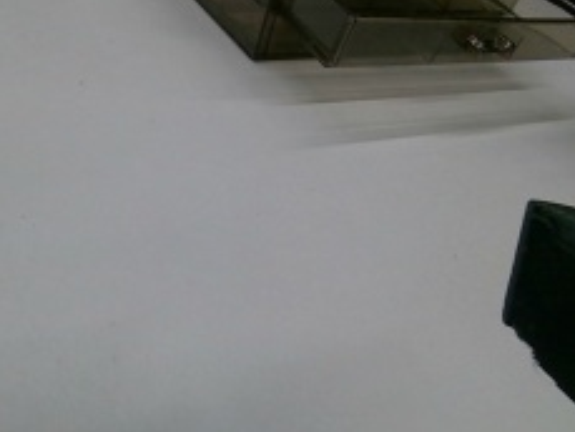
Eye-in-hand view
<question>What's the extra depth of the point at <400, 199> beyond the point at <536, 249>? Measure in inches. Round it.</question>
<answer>8 inches</answer>
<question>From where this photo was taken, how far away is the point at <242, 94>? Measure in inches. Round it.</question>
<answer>13 inches</answer>
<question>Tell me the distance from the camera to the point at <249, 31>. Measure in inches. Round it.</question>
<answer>14 inches</answer>
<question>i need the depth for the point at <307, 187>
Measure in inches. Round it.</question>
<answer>11 inches</answer>
